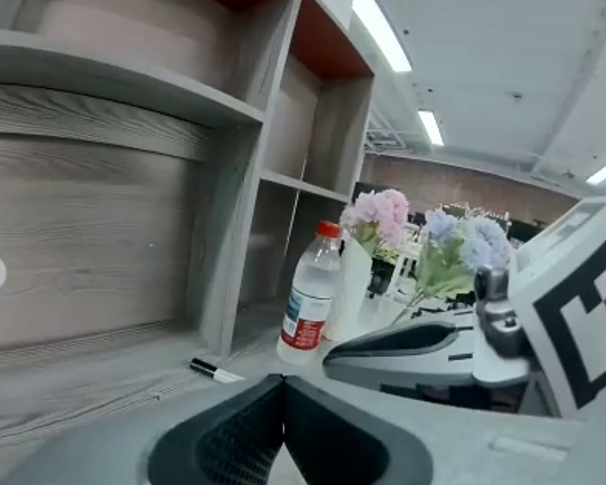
Query: Please tell me whether the red cap @ <328, 229> or the point at <246, 278> is farther from the camera.
Result: the point at <246, 278>
Query: Which one is closer to the lens, the point at <469, 135> or the point at <122, 149>, in this image?
Result: the point at <122, 149>
Query: Quick one: depth of the point at <181, 286>?
Result: 0.370 m
Query: If you measured from the camera, would the point at <271, 301> or the point at <325, 62> be closer?
Result: the point at <325, 62>
Query: depth from camera for the point at <229, 244>
Result: 0.297 m
